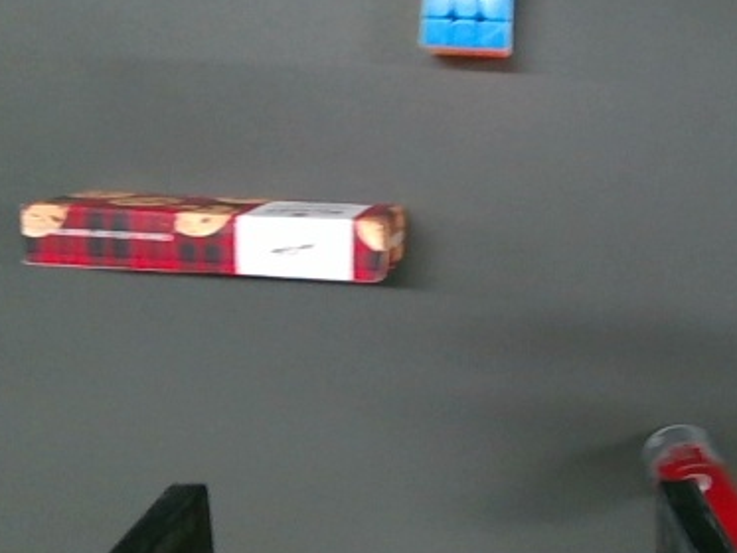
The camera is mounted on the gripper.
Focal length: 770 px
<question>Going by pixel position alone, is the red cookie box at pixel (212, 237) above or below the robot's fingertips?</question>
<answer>above</answer>
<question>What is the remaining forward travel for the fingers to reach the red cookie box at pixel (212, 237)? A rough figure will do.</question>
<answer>approximately 0.33 meters</answer>
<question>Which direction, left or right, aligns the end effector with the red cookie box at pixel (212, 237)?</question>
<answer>left</answer>
